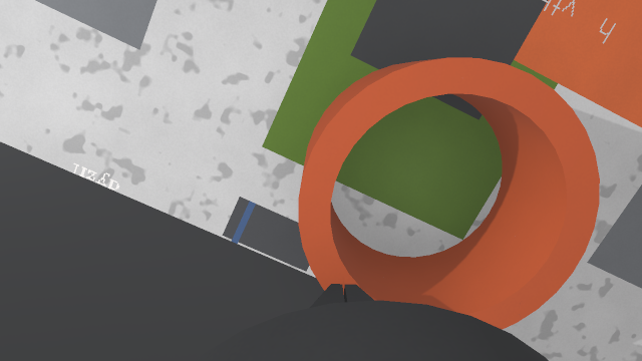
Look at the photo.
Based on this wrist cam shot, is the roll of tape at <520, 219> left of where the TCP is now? No
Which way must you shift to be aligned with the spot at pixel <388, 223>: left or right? Right
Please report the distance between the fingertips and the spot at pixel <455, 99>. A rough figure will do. 94mm
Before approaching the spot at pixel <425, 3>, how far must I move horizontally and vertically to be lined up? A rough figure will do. Right 34mm; up 100mm
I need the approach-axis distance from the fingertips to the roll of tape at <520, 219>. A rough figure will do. 27mm
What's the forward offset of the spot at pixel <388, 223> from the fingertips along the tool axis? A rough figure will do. 50mm
